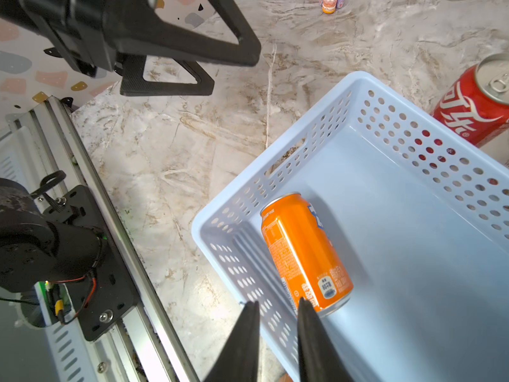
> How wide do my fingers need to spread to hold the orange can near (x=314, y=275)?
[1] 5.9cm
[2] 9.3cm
[1]
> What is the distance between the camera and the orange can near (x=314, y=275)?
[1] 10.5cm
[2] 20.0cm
[2]
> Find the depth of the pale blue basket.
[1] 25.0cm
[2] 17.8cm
[1]
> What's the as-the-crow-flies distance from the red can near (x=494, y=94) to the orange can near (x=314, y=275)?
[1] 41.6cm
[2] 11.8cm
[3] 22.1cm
[3]
